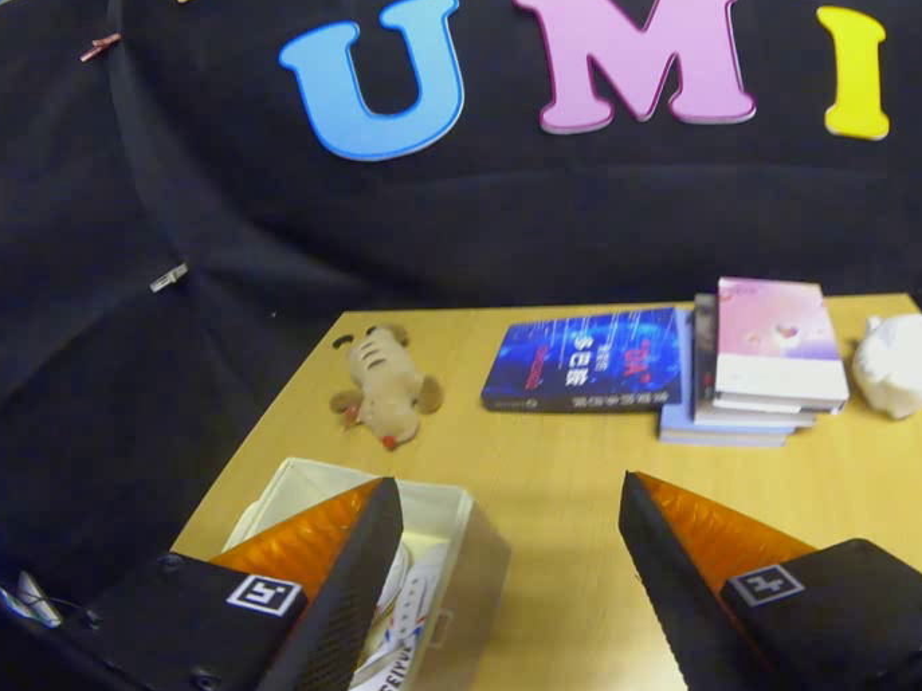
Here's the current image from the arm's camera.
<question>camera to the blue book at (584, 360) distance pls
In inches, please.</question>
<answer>~22.8 in.</answer>
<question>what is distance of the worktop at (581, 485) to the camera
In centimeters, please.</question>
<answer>~46.6 cm.</answer>
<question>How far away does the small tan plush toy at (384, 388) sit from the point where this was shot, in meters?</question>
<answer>~0.602 m.</answer>
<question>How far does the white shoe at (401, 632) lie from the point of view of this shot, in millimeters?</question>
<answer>~321 mm.</answer>
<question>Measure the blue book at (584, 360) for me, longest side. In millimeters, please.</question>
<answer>~263 mm.</answer>
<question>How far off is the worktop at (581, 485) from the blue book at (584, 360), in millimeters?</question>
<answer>~192 mm.</answer>
